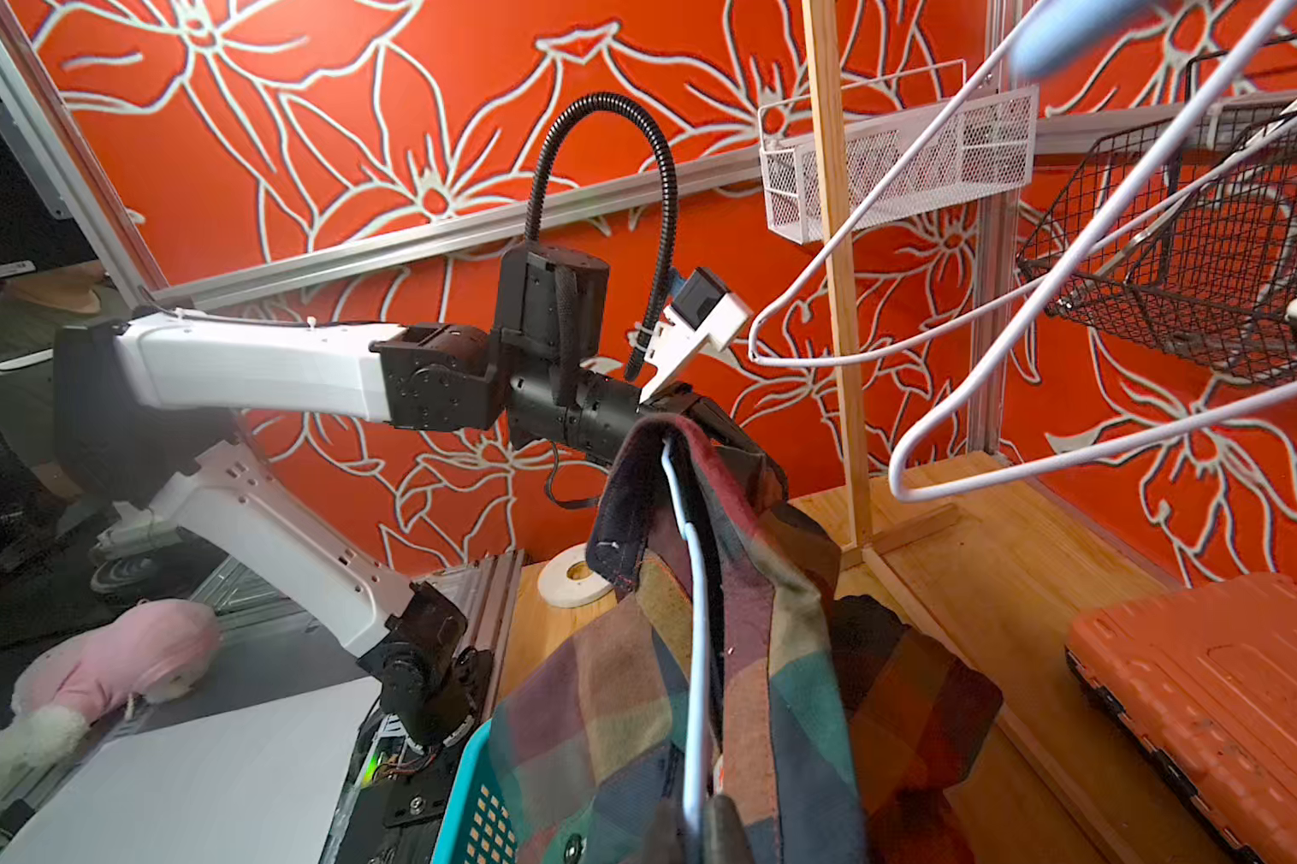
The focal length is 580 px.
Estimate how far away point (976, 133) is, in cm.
57.1
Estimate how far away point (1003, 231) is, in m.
0.743
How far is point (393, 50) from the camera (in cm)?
60.5
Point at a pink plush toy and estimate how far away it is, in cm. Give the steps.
Position in the image: (148, 653)
Endpoints: (55, 646), (97, 718)
Apparent span = sqrt((97 - 55)^2 + (718 - 646)^2) = 83 px
Physical span: about 10.0 cm
Depth = focal length * physical span / apparent span = 580 * 10.0 / 83 = 69.9 cm
